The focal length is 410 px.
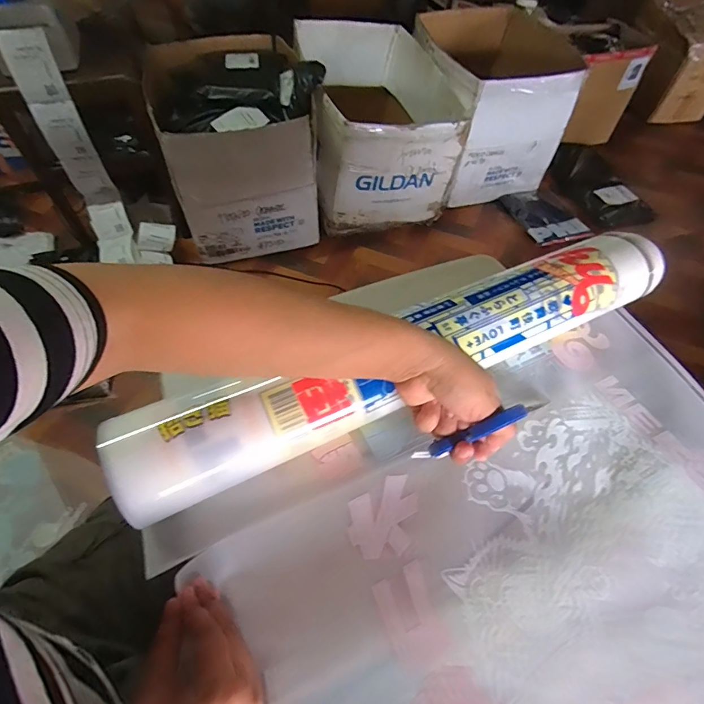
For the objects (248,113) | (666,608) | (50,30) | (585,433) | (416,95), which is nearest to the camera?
(666,608)

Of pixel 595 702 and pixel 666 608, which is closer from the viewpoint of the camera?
pixel 595 702

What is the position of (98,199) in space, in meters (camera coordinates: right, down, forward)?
(-0.780, -0.469, 1.276)

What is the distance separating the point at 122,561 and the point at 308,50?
5.439ft

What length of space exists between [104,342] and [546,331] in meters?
0.410

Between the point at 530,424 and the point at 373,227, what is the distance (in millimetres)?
1162

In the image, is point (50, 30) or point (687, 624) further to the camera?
point (50, 30)

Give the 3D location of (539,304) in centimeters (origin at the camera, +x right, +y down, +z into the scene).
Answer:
(19.7, -5.0, 43.7)

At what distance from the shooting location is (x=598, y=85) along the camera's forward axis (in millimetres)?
1556

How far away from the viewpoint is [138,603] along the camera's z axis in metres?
0.440

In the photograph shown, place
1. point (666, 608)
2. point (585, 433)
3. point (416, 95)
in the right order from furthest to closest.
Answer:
point (416, 95) > point (585, 433) > point (666, 608)

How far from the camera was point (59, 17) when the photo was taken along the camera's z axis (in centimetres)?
91.6

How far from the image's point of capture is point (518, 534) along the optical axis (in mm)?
375

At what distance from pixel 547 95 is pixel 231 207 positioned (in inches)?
40.88

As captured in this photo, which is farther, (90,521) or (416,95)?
(416,95)

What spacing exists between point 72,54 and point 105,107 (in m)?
0.123

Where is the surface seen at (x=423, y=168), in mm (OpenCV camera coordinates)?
(227, -581, 1314)

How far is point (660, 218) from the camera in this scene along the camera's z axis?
5.029 feet

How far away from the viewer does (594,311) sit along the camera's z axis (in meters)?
0.462

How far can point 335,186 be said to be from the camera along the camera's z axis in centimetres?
131.3

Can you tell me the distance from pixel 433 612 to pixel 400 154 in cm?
120.9

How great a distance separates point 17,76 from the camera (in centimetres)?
95.3

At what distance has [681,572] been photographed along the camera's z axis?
356 millimetres
